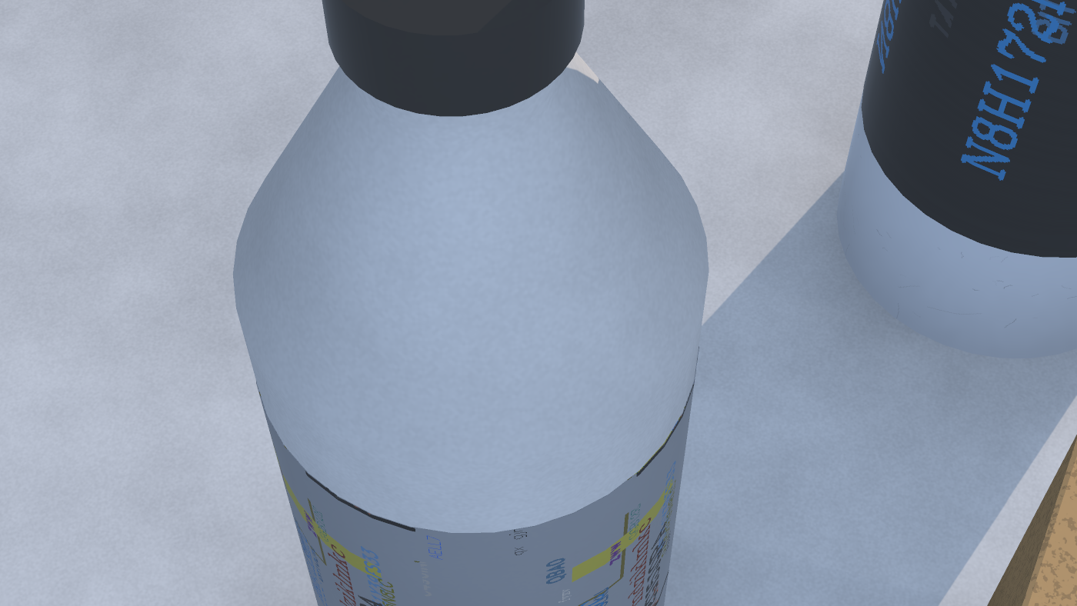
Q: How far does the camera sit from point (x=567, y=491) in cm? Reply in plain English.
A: The distance between the camera and point (x=567, y=491) comes out to 22.7cm.
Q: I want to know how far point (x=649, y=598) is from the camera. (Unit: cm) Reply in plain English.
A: The z-distance from the camera to point (x=649, y=598) is 28.6cm.
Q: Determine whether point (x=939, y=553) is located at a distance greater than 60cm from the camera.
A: no
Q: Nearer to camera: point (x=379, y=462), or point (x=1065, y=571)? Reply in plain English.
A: Of point (x=379, y=462) and point (x=1065, y=571), the lower depth value goes to point (x=379, y=462).
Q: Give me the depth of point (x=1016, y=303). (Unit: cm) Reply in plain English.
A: The z-distance from the camera to point (x=1016, y=303) is 36.9cm.
